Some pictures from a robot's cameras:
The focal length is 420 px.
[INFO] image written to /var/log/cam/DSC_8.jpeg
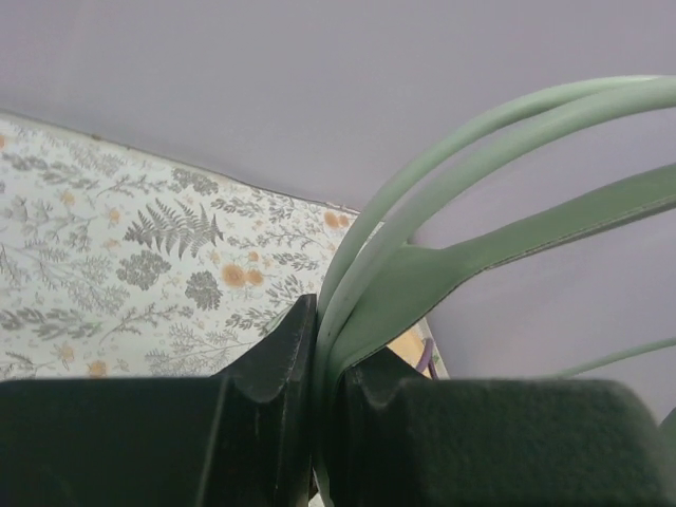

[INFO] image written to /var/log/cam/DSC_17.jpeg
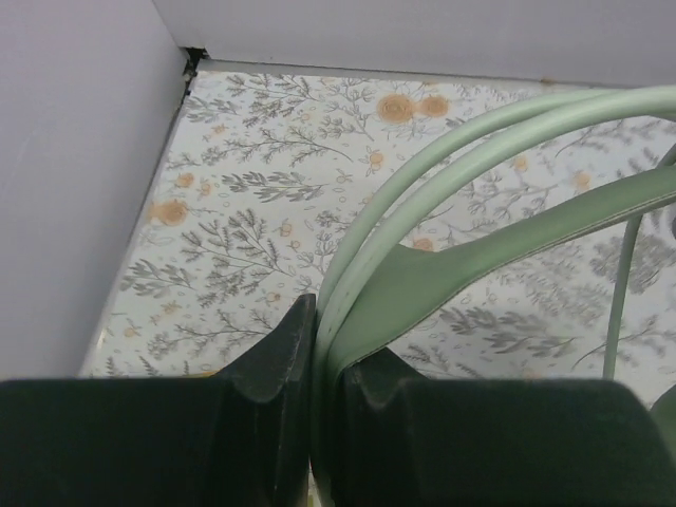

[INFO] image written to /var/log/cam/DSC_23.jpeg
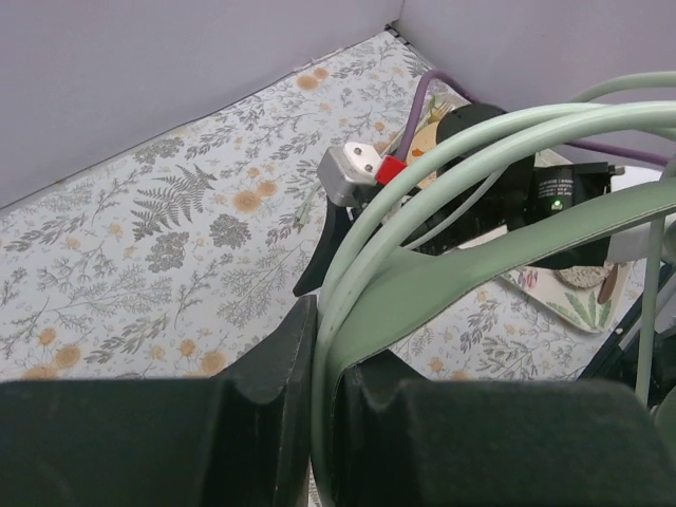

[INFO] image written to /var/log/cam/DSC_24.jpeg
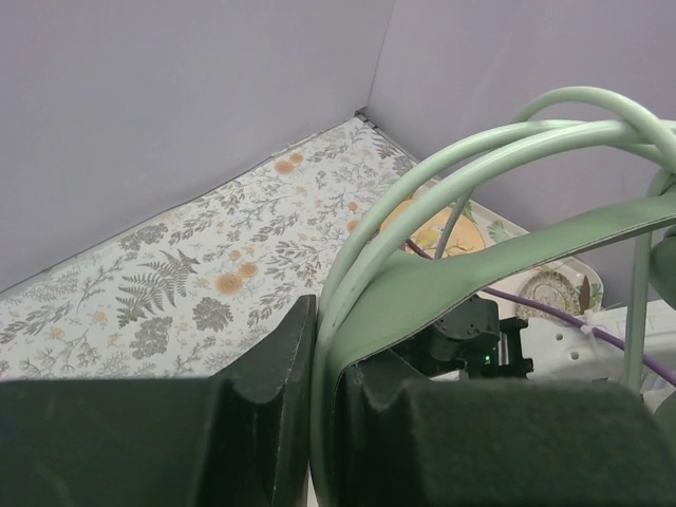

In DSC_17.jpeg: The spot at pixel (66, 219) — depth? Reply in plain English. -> The spot at pixel (66, 219) lies at roughly 36.9 cm from the camera.
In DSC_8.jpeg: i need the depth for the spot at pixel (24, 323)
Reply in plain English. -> The image puts the spot at pixel (24, 323) at a depth of 45.1 cm.
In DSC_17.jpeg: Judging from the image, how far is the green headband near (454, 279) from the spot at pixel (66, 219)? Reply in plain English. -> In the real scene, the green headband near (454, 279) and the spot at pixel (66, 219) are separated by 38.3 cm, point to point.
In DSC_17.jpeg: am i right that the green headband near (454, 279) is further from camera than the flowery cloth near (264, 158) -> No
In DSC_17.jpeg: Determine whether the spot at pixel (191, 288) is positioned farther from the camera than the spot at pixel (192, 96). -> No
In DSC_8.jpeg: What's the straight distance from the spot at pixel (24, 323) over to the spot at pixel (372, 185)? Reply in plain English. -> The distance from the spot at pixel (24, 323) to the spot at pixel (372, 185) is 64.6 cm.
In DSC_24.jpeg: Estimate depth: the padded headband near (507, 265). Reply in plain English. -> The camera depth at the padded headband near (507, 265) is 10.0 cm.
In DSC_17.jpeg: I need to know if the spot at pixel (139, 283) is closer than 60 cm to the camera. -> Yes
